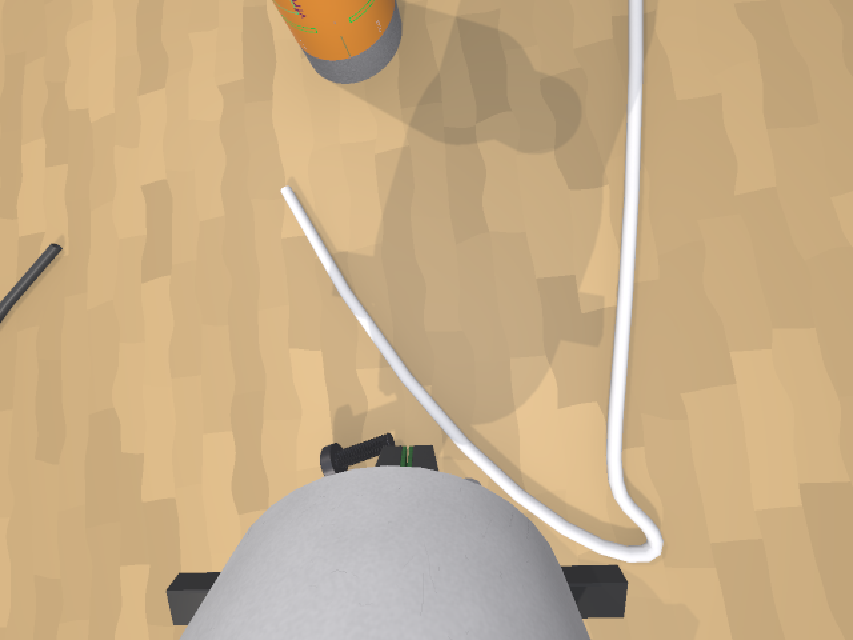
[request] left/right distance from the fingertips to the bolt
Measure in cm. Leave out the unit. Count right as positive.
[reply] -2.5
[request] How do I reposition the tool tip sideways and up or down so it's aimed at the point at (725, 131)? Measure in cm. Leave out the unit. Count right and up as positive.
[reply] 13.4, 13.6
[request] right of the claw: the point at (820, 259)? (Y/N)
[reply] Y
